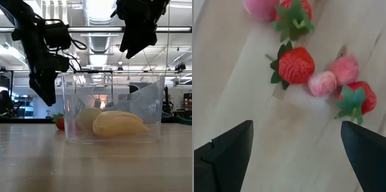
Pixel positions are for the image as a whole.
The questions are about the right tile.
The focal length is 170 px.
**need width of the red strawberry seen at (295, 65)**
Approx. 3.0cm

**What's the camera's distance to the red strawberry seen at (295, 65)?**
Approx. 14.3cm

